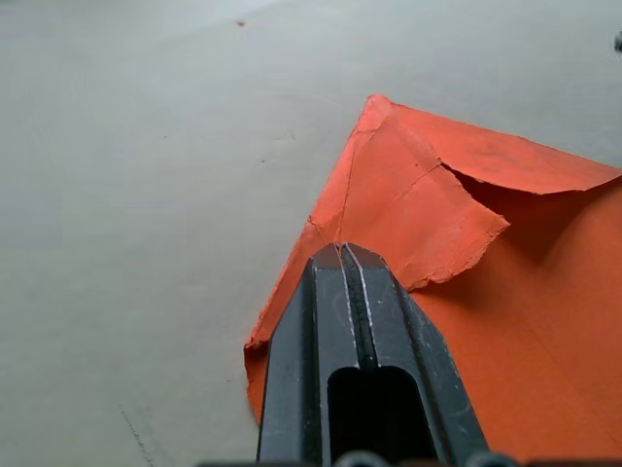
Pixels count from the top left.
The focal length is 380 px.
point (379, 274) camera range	7cm
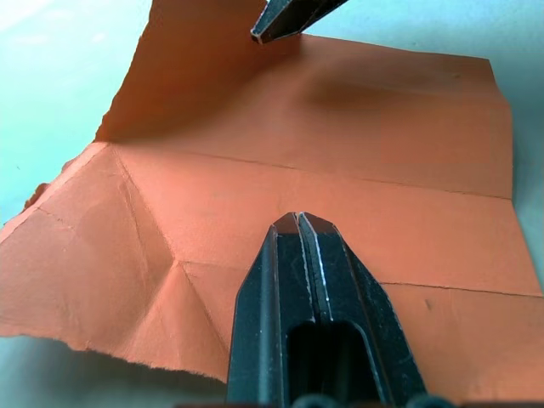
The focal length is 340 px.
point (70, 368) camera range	8cm
